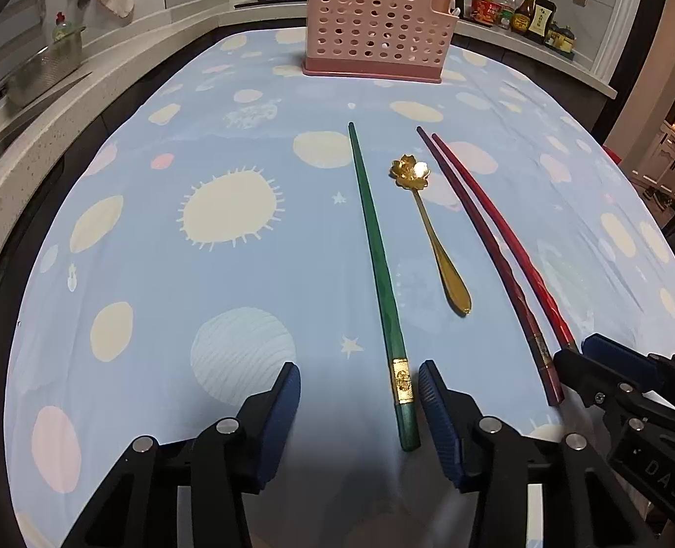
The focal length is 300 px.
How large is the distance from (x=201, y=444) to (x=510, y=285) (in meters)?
0.164

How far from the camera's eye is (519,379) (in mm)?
122

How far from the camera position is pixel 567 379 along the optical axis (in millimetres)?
112

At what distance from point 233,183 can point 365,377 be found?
146 millimetres

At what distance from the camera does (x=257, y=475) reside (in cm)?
6.3

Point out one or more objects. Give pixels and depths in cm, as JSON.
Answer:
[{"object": "green chopstick", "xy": [379, 284], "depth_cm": 14.8}, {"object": "tablecloth", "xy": [170, 275], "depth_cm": 14.6}, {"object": "gold flower-bowl spoon", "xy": [432, 235], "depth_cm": 17.0}, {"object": "pink perforated utensil holder", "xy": [374, 29], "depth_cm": 26.2}]

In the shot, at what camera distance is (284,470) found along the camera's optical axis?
99 millimetres

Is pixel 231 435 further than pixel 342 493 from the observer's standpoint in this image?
No

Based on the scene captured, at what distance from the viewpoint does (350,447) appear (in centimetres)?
10.6

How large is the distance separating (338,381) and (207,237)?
10.8cm

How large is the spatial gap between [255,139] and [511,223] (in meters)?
0.200

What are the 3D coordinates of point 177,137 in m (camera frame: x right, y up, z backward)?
(-0.141, 0.120, -0.219)

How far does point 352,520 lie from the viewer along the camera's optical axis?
0.088 meters

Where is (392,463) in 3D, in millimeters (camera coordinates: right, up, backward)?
(21, -76, -102)

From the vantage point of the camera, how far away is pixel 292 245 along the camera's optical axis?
0.160 meters

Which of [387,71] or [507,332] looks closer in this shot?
[507,332]

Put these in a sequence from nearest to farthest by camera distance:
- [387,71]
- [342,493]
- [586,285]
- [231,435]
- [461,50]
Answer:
[231,435] < [342,493] < [586,285] < [387,71] < [461,50]

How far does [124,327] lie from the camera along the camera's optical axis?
128mm
